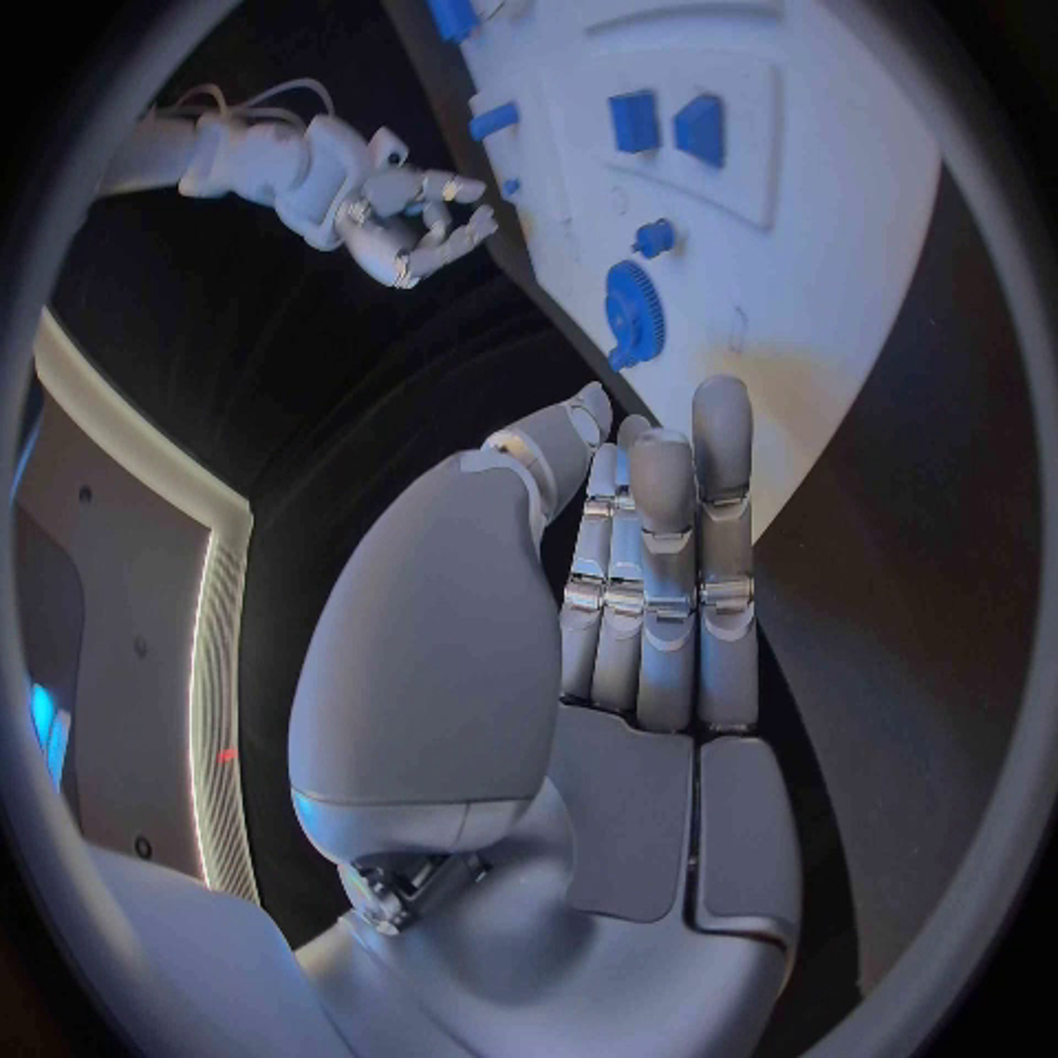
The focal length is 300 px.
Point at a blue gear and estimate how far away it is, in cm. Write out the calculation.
Location: (633, 307)
Edges: (632, 262), (638, 361)
Apparent span = sqrt((638 - 632)^2 + (361 - 262)^2) = 99 px
Actual span: about 5.9 cm
Depth = focal length * actual span / apparent span = 300 * 5.9 / 99 = 17.9 cm
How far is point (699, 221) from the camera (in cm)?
9.8
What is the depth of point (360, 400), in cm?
88.9
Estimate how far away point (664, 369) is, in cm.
20.1
